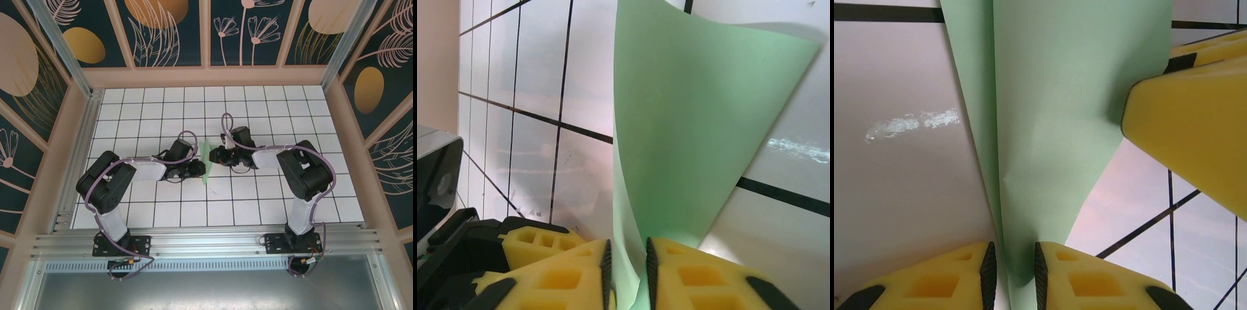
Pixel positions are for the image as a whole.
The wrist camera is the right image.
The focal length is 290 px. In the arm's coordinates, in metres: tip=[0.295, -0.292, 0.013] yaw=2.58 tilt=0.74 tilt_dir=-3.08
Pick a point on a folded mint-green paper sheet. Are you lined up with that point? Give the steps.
Folded mint-green paper sheet: pixel (1071, 103)
Spot straight below the gripper: (1008, 251)
Gap right in the picture ≈ 0.015 m
Gap up in the picture ≈ 0.048 m
Picture right, in the arm's axes = (cos(yaw), sin(yaw)) = (cos(2.58), sin(2.58)) = (-0.846, 0.533)
Picture up, in the arm's axes = (-sin(yaw), cos(yaw)) = (-0.533, -0.846)
Move = gap right × picture right + gap up × picture up = 0.015 × (-0.846, 0.533) + 0.048 × (-0.533, -0.846) = (-0.038, -0.033) m
Target = tip + move = (0.295, -0.292) + (-0.038, -0.033) = (0.257, -0.325) m
Distance to move = √((-0.038)² + (-0.033)²) = 0.050 m
Lined up (within 0.02 m)? 0.050 ≥ 0.02, so no
